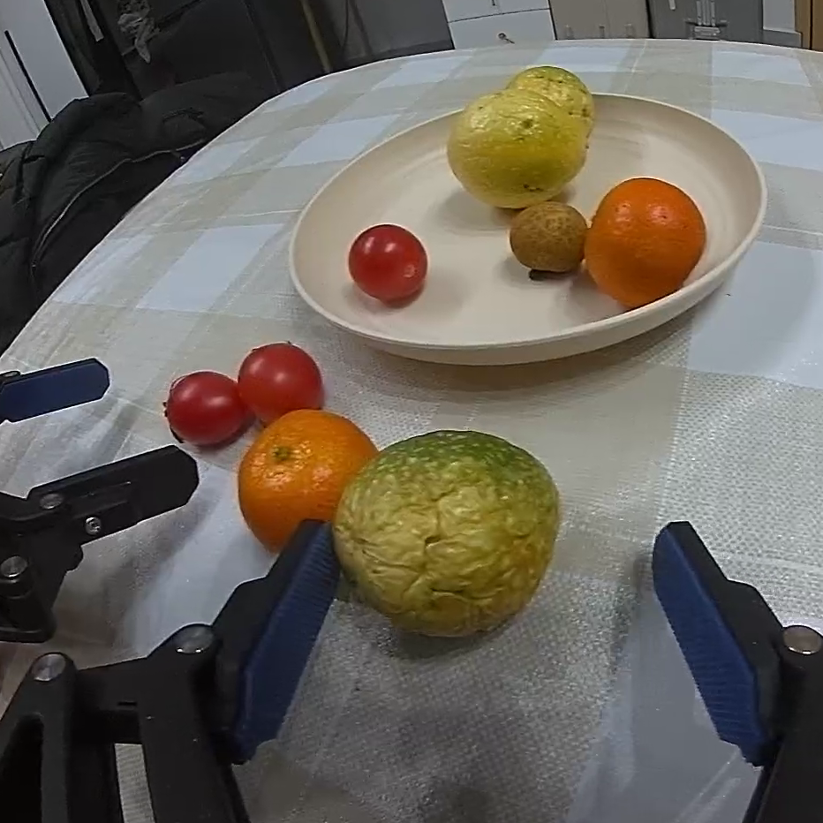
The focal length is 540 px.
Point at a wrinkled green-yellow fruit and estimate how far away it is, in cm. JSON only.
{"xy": [448, 532], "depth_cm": 10.1}
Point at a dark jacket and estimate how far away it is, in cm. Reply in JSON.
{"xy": [90, 184], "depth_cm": 58.3}
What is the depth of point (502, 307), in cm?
19.4
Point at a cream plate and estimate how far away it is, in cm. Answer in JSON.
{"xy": [726, 175], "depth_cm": 20.5}
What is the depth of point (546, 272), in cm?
20.1
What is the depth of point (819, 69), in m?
0.33
